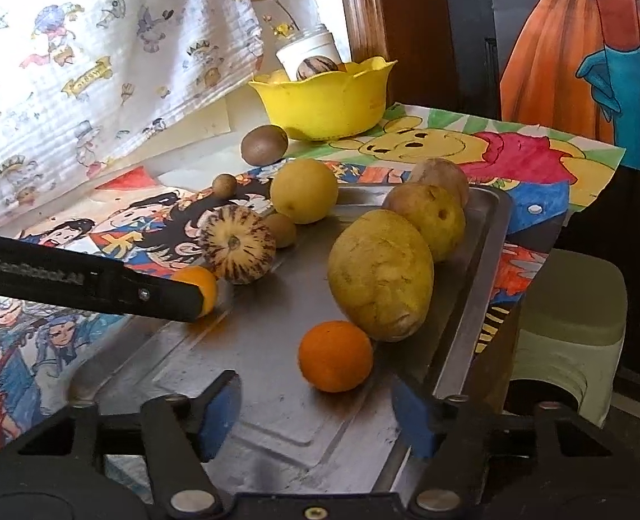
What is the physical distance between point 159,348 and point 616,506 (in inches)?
9.37

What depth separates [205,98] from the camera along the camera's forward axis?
1.843ft

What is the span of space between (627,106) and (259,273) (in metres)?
0.69

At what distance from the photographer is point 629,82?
52.4 centimetres

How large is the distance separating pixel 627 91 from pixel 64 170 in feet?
2.85

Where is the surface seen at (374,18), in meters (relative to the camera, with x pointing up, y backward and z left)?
(0.394, -0.600, -0.088)

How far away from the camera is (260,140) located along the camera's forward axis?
1.639 feet

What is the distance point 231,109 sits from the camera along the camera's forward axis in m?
0.62

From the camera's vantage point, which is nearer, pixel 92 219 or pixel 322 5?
pixel 92 219

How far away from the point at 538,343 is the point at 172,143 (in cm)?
62.9

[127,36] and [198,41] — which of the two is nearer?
[127,36]

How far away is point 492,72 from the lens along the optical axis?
0.71 m

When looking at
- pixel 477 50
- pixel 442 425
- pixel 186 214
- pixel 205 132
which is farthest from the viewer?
pixel 477 50

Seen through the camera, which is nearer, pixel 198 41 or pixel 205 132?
pixel 198 41

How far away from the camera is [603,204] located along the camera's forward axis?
66.4 centimetres

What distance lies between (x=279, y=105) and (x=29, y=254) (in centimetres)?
46.6

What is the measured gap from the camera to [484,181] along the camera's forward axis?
0.37 meters

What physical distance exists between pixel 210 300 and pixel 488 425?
0.19 metres

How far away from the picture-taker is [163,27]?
1.621 feet

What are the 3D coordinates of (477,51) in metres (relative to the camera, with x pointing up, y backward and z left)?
(0.413, -0.711, -0.308)

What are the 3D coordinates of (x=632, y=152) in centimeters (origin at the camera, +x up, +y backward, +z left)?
(19.9, -57.7, -55.7)

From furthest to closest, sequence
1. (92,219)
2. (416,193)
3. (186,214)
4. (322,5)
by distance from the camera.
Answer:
(322,5), (92,219), (186,214), (416,193)

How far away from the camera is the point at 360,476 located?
14.2cm
